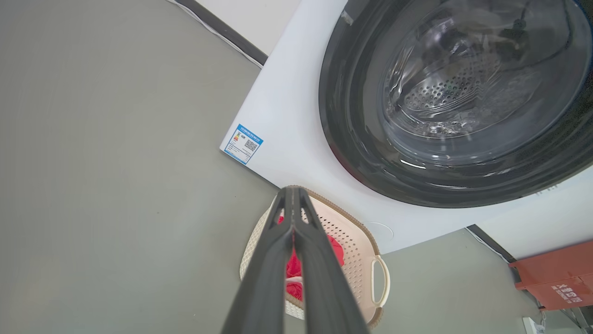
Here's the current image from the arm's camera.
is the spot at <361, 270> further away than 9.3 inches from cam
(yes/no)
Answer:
yes
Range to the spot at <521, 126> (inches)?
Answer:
I'd say 16 inches.
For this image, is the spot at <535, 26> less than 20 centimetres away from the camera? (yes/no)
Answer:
no
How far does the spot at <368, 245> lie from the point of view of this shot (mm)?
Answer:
553 millimetres, roughly.
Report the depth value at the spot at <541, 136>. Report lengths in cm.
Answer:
Around 40 centimetres.
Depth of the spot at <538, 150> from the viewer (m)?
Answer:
I'd say 0.41 metres.
